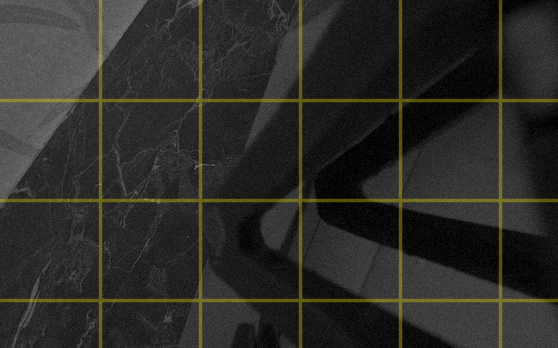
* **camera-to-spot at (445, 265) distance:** 89 mm
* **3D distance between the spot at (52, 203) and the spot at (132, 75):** 209 mm
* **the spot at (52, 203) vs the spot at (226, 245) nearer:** the spot at (226, 245)
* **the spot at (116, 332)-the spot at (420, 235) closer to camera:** the spot at (420, 235)
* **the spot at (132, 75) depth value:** 454 mm
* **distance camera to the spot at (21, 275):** 422 mm
